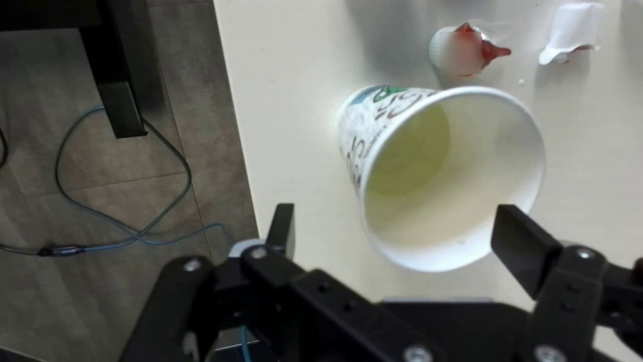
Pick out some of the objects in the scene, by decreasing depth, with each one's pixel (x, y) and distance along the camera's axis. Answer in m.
1. black metal leg: [117, 35], 0.851 m
2. white plastic wrapper: [575, 26], 0.250 m
3. small creamer cup: [438, 44], 0.234 m

